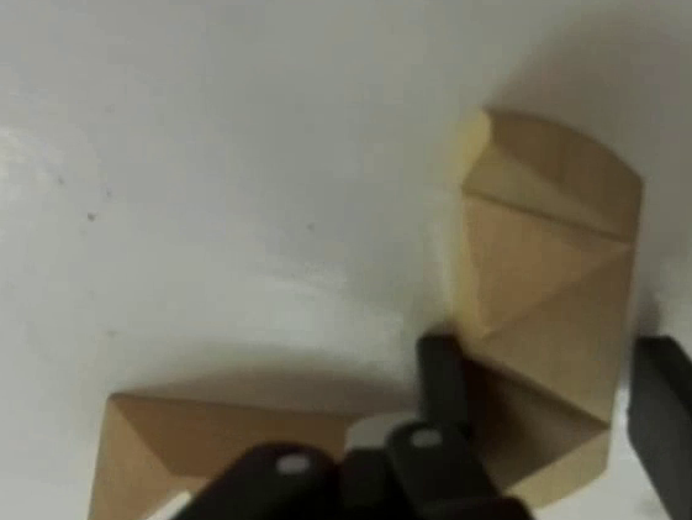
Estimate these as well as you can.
Q: Would you mind estimating how wide the pale tan wooden block near (534, 164) is in mm? Tell me briefly.
A: Something like 14 millimeters.
Q: How far is the pale tan wooden block near (534, 164) from me, looking through this camera in mm? Tell me briefly.
A: Depth: 135 millimeters.
Q: How long is it, the pale tan wooden block near (534, 164) in mm? Tell me briefly.
A: Around 29 millimeters long.
